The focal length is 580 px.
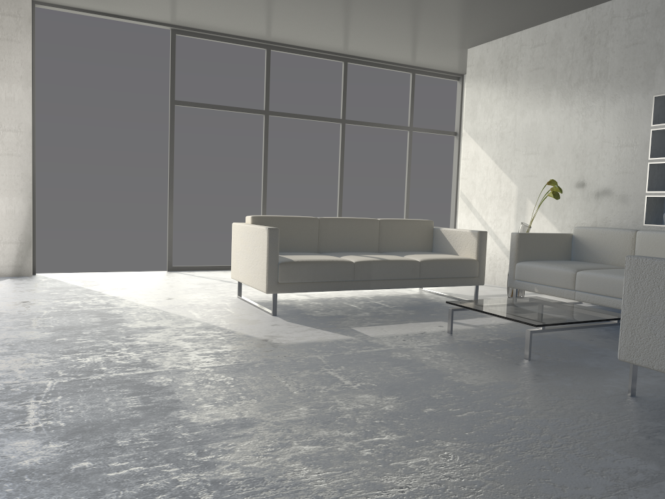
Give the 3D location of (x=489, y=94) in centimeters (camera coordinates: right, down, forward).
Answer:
(163, -160, 596)

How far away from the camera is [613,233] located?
441cm

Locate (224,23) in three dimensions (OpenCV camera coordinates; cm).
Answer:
(-106, -223, 567)

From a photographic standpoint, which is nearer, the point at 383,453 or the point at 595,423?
the point at 383,453

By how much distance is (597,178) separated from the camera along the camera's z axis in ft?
15.8

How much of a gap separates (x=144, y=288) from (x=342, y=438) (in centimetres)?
337

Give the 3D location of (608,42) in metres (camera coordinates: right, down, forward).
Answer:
(2.26, -1.69, 4.72)

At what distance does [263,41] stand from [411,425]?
5.20 m

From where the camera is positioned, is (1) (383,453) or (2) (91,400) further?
(2) (91,400)

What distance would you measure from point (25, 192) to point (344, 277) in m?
3.18

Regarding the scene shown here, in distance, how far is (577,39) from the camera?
4.99 meters

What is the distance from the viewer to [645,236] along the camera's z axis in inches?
165

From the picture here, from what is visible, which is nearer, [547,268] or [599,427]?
[599,427]

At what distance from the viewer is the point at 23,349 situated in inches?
110

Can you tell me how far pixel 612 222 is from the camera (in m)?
4.69

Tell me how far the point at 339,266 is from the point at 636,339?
2.09 m

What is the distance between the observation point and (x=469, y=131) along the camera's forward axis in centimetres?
624

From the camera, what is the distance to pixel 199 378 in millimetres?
2451

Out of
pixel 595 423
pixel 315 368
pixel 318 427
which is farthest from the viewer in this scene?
pixel 315 368

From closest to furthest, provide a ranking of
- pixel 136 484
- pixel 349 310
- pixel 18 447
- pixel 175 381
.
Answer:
1. pixel 136 484
2. pixel 18 447
3. pixel 175 381
4. pixel 349 310

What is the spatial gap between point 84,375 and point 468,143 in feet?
16.0

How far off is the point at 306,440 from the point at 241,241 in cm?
260

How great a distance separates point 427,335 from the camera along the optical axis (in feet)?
11.3
